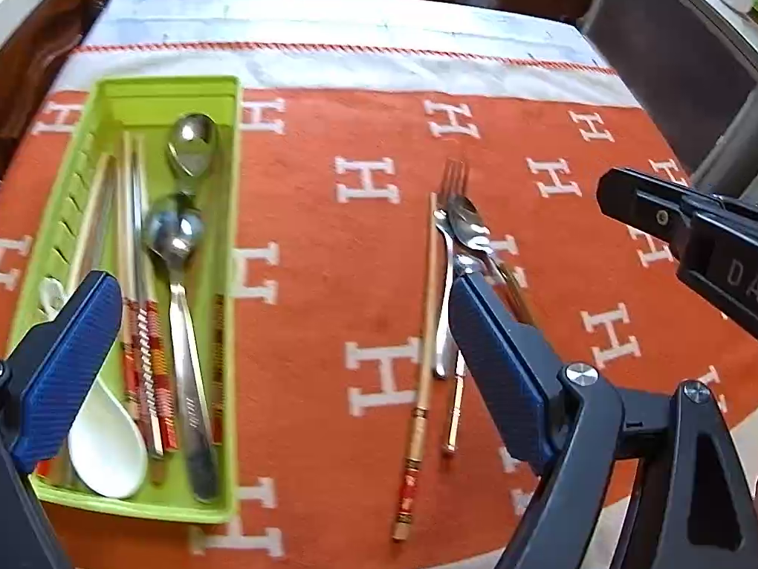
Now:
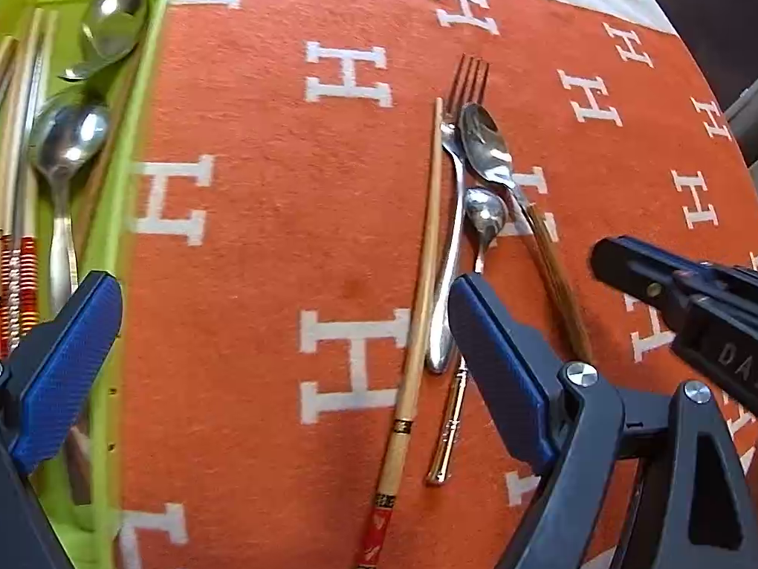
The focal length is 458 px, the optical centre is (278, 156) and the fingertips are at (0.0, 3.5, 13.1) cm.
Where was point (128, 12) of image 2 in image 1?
[203, 138]
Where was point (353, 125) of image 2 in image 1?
[372, 217]
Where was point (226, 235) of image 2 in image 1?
[290, 296]
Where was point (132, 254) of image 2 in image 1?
[227, 310]
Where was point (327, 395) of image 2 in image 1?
[367, 396]
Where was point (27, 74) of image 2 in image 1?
[128, 183]
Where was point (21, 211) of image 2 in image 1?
[142, 284]
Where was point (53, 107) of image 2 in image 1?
[156, 210]
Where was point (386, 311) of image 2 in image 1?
[403, 339]
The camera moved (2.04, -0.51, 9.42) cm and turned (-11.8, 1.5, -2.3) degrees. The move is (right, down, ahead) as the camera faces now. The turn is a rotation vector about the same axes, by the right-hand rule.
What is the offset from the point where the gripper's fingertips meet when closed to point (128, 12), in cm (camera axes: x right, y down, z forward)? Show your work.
Same point in image 1: (203, 138)
Lens distortion: too large to triangulate
Depth: about 23.4 cm
Right of the camera: about -8.3 cm
Down from the camera: about -7.9 cm
Offset = (right, down, depth) - fingertips = (-8.3, -7.9, 23.4) - (0.0, 3.5, 13.1) = (-8.3, -11.4, 10.3) cm
Between the fingers? no
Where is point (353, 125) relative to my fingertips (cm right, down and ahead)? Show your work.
Same point in image 1: (372, 217)
Lens distortion: small
Without the rotation = (372, 217) rotated by (11.8, -1.5, 2.3) degrees = (358, 126)
Disparity in x = 358 - 353 = 5 px, too small to triangulate
Depth: about 22.6 cm
Right of the camera = (x - centre x) * depth / focal length = (353 - 278) * 22.6 / 458 = 3.7 cm
Down from the camera = (y - centre y) * depth / focal length = (125 - 156) * 22.6 / 458 = -1.5 cm
Offset = (right, down, depth) - fingertips = (3.7, -1.5, 22.6) - (0.0, 3.5, 13.1) = (3.7, -5.0, 9.5) cm
Between the fingers? no
